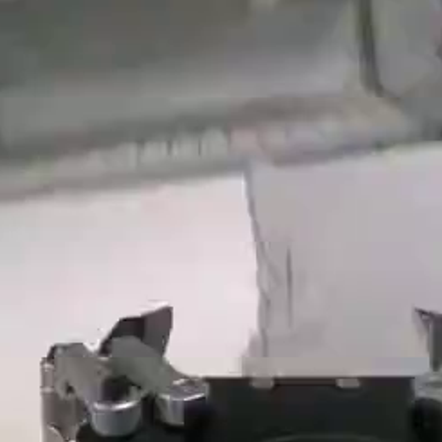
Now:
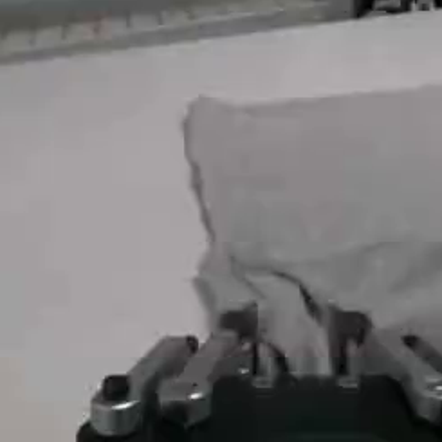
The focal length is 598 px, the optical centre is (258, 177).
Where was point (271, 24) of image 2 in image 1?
[366, 136]
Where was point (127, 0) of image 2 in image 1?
[225, 113]
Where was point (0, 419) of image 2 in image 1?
out of view
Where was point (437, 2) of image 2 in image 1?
out of view
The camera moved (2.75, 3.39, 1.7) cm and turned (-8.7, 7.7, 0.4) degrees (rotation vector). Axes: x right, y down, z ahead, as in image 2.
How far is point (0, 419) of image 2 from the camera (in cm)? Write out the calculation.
Match in image 1: out of view, so can't triangulate
Depth ≈ 24.1 cm
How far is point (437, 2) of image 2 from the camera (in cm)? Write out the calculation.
Match in image 1: out of view, so can't triangulate
Depth ≈ 119.0 cm
